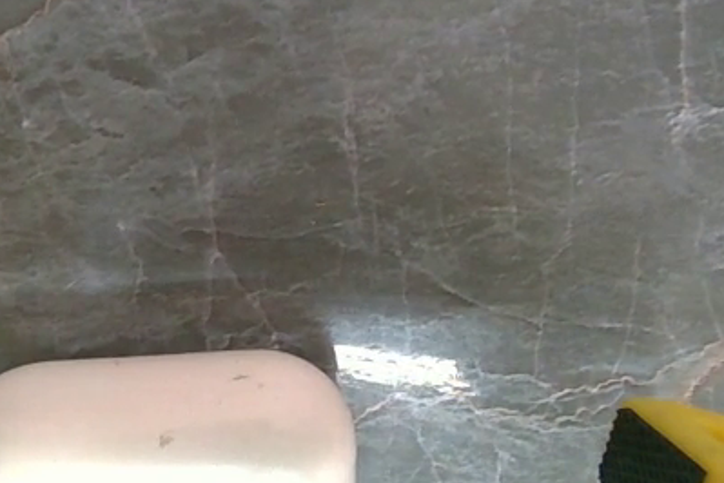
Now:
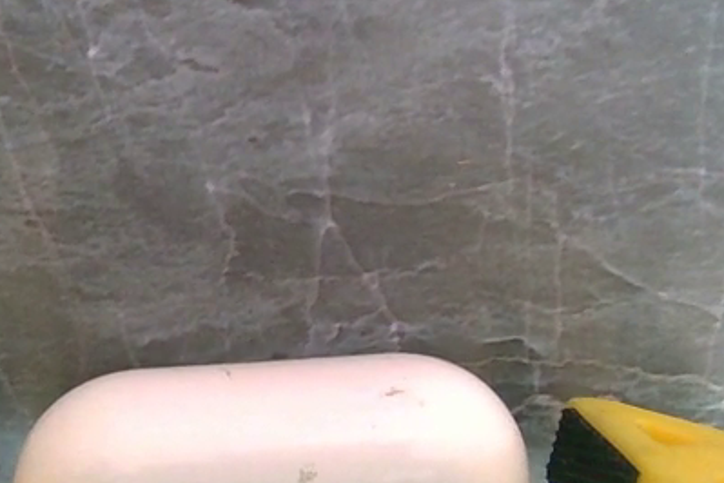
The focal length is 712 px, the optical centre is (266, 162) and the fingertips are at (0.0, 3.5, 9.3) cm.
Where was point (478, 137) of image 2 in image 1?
[330, 184]
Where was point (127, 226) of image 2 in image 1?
[57, 257]
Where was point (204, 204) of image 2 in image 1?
[117, 239]
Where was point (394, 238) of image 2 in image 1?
[269, 265]
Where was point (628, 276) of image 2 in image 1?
[462, 294]
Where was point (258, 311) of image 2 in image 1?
[164, 324]
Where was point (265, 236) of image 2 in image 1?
[167, 265]
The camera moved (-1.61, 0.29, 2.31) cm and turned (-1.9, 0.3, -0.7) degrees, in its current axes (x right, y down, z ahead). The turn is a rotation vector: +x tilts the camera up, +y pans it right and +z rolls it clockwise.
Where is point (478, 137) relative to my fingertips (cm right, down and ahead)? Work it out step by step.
Same point in image 1: (330, 184)
Lens distortion: small
Corrected for the turn = (330, 184) rotated by (1.9, -0.3, 0.7) degrees = (326, 161)
Shift in x = 326 - 478 = -152 px
Pixels from centre = 326 - 266 = 60 px
Depth = (focal length · move right - pixels from centre · move ahead) / shift = (712 · (-1.61) - 60 · 2.31) / (-152) = (-1146.32 - 138.6) / (-152) = -1284.92 / (-152) = 8.5 cm
Right of the camera = (x - centre x) · depth / focal length = (478 - 266) · 8.5 / 712 = 2.5 cm
Down from the camera = (y - centre y) · depth / focal length = (137 - 162) · 8.5 / 712 = -0.3 cm
Offset = (right, down, depth) - fingertips = (2.5, -0.3, 8.5) - (0.0, 3.5, 9.3) = (2.5, -3.8, -0.8) cm
Between the fingers? no
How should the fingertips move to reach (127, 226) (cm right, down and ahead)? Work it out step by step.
Same point in image 1: (57, 257)
Lens distortion: small
Corrected for the turn = (57, 257) rotated by (1.9, -0.3, 0.7) degrees = (53, 231)
Shift in x = 53 - 127 = -74 px
Pixels from centre = 53 - 266 = -213 px
Depth = (focal length · move right - pixels from centre · move ahead) / shift = (712 · (-1.61) - (-213) · 2.31) / (-74) = (-1146.32 - (-492.03)) / (-74) = -654.29 / (-74) = 8.8 cm
Right of the camera = (x - centre x) · depth / focal length = (127 - 266) · 8.8 / 712 = -1.7 cm
Down from the camera = (y - centre y) · depth / focal length = (226 - 162) · 8.8 / 712 = 0.8 cm
Offset = (right, down, depth) - fingertips = (-1.7, 0.8, 8.8) - (0.0, 3.5, 9.3) = (-1.7, -2.7, -0.5) cm
Between the fingers? no
